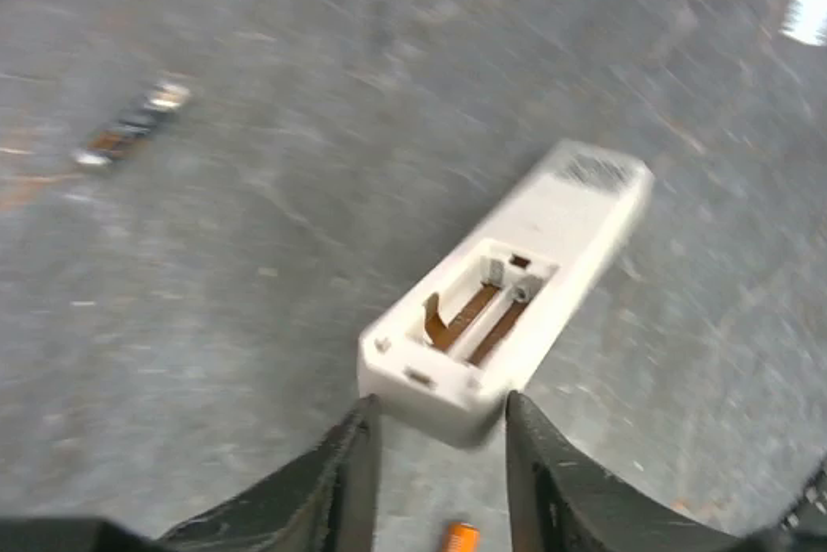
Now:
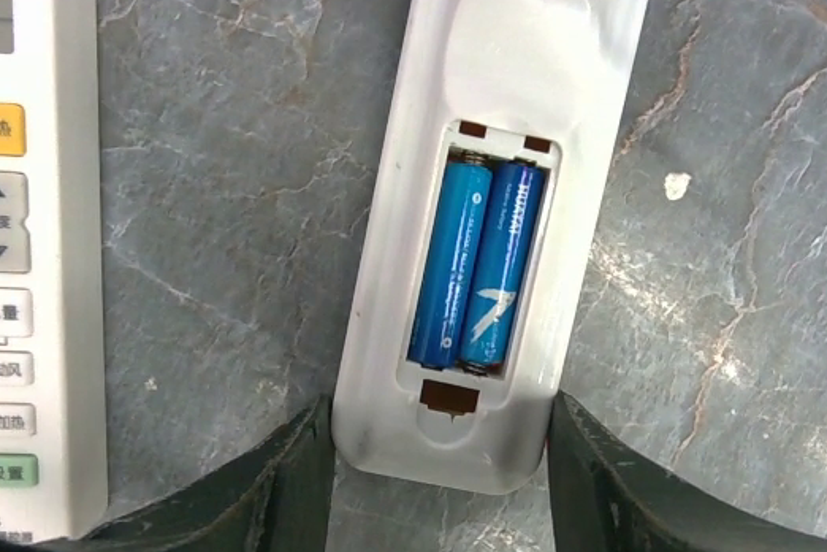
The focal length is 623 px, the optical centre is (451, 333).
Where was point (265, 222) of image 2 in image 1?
[355, 185]
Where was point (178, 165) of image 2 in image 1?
[308, 146]
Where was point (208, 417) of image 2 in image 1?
[300, 299]
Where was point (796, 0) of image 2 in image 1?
[657, 116]
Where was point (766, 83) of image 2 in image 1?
[643, 155]
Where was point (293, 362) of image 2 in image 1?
[361, 271]
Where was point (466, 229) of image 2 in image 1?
moved
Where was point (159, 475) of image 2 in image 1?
[260, 333]
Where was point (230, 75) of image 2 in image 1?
[347, 103]
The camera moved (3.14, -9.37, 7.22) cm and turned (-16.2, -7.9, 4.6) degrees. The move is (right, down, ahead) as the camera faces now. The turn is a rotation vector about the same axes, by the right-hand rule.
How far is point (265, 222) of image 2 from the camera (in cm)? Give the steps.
In image 1: (355, 185)
Lens distortion: small
With the camera's turn undone = (355, 185) rotated by (16.2, 7.9, -4.6) degrees = (416, -11)
Disparity in y = -11 - 222 = -233 px
Pixels from centre = -11 - 333 = -344 px
Depth = (focal length * move down - pixels from centre * move ahead) / disparity = (623 * (-9.37) - (-344) * 7.22) / (-233) = (-5837.51 - (-2483.68)) / (-233) = -3353.83 / (-233) = 14.4 cm
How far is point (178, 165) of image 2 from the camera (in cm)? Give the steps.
In image 1: (308, 146)
Lens distortion: small
With the camera's turn undone = (308, 146) rotated by (16.2, 7.9, -4.6) degrees = (360, -51)
Disparity in y = -51 - 165 = -216 px
Pixels from centre = -51 - 333 = -384 px
Depth = (focal length * move down - pixels from centre * move ahead) / disparity = (623 * (-9.37) - (-384) * 7.22) / (-216) = (-5837.51 - (-2772.48)) / (-216) = -3065.03 / (-216) = 14.2 cm
